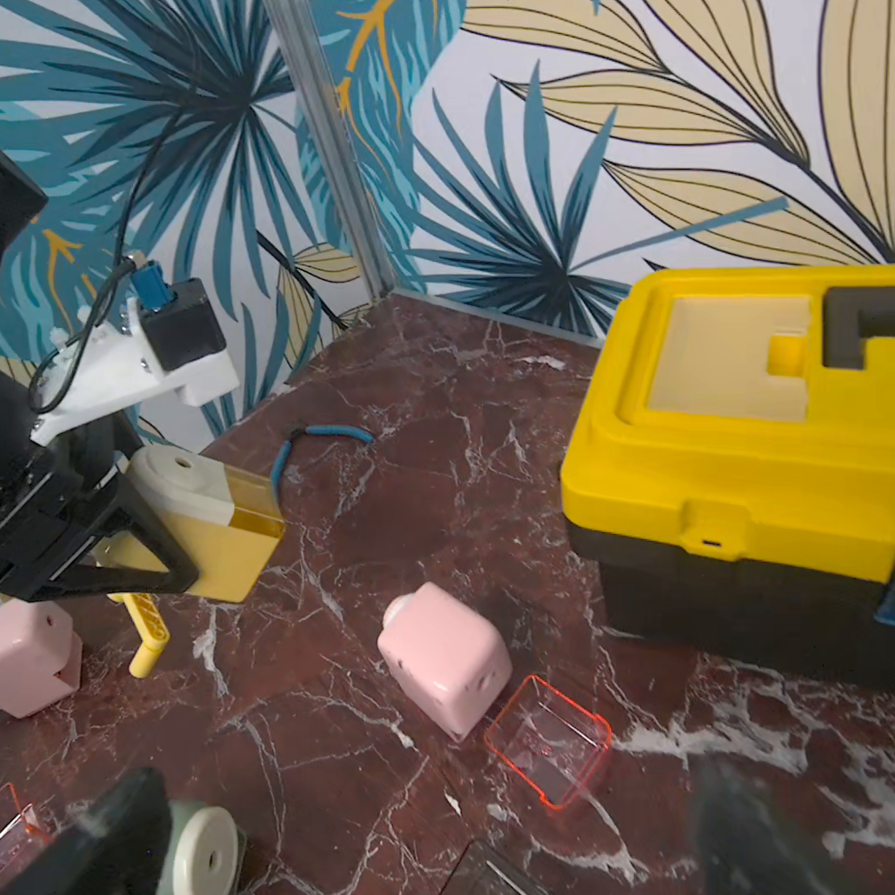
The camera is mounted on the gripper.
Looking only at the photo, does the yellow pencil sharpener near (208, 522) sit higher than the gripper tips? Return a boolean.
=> true
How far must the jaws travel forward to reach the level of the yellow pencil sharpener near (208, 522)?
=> roughly 0.20 m
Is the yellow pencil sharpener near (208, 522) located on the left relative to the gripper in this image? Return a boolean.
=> true
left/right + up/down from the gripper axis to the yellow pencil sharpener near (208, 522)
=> left: 0.12 m / down: 0.08 m
